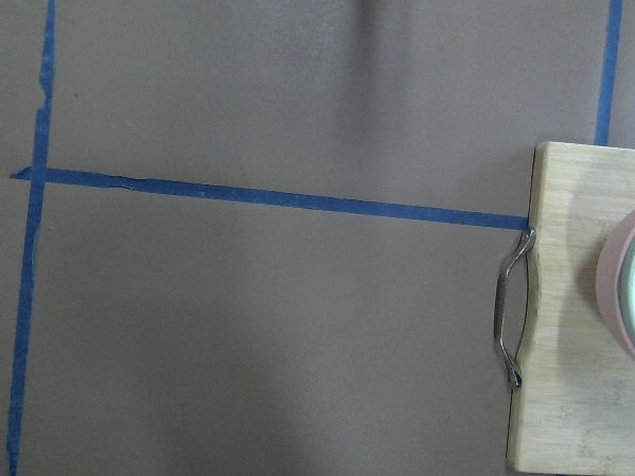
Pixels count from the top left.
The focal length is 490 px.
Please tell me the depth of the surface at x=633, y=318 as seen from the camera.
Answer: 11.0 in
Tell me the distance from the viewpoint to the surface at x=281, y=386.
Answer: 14.0 in
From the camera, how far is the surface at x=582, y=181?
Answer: 13.6 in
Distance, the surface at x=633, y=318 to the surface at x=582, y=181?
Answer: 4.3 in
